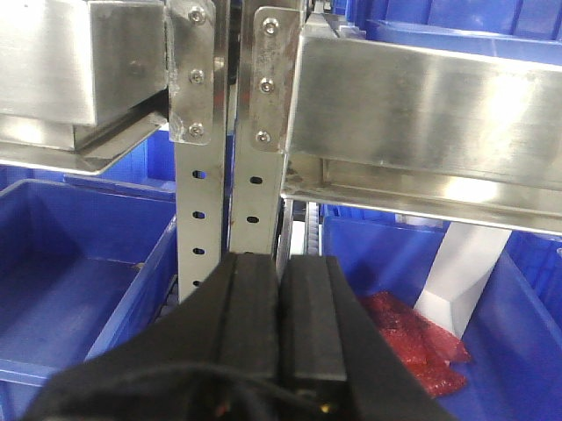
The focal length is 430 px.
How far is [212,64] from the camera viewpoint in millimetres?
376

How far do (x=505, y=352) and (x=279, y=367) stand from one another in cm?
85.9

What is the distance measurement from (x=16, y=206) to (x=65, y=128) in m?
0.661

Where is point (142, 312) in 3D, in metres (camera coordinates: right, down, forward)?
(-0.189, 0.179, 0.648)

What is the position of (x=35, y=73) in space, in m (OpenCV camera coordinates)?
(-0.123, -0.063, 0.231)

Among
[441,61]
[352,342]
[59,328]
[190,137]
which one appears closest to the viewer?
[352,342]

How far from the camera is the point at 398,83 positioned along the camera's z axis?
23.7 cm

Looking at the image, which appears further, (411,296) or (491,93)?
(411,296)

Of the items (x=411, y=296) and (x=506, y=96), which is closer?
(x=506, y=96)

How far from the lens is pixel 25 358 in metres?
0.691

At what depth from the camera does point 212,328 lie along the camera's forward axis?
0.265ft

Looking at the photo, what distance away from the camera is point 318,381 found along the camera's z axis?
0.234ft

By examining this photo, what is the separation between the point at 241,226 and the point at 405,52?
264mm

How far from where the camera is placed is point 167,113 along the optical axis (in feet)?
1.351

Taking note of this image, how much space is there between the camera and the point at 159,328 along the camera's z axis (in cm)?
8.0

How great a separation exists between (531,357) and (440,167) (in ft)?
2.054

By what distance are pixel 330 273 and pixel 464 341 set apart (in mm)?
867

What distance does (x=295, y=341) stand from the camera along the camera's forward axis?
0.263ft

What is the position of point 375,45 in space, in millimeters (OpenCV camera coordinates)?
(55, -77, 229)

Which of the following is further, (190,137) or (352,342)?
(190,137)

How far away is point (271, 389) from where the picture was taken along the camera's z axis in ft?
0.235

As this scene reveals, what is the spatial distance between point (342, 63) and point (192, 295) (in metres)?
0.175

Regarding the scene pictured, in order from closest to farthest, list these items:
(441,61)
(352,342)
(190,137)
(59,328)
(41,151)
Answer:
1. (352,342)
2. (441,61)
3. (41,151)
4. (190,137)
5. (59,328)
